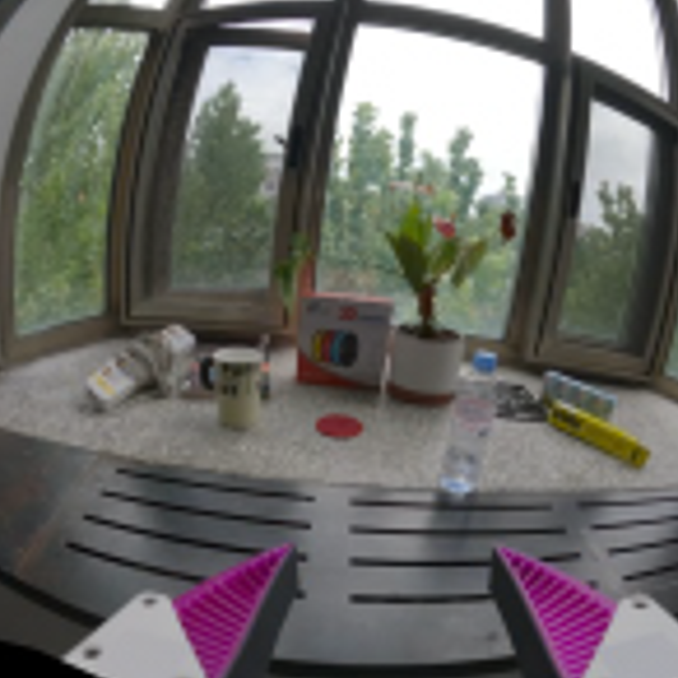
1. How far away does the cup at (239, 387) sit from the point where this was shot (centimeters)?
69.0
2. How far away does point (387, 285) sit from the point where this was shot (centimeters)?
126.4
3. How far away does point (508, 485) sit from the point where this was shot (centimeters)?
59.0
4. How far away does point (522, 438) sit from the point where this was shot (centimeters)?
75.7
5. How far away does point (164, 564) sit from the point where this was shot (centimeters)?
38.2
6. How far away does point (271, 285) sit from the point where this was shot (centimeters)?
115.4
